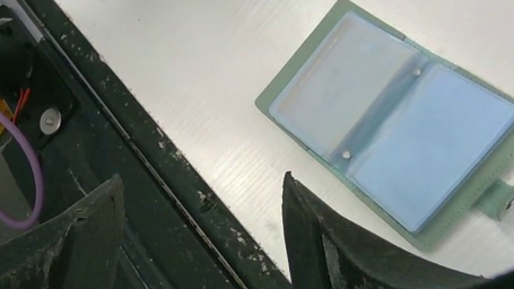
Question: Suppose a camera move to centre the card holder located at (x=421, y=138) is too small. Which side of centre will the card holder located at (x=421, y=138) still be on, right or left?
(A) left
(B) right
Answer: B

Question: In photo terms, if a rope tied to the card holder located at (x=421, y=138) is pulled leftwards, does the card holder located at (x=421, y=138) move away from the centre or toward the centre?
(A) away from the centre
(B) toward the centre
Answer: B

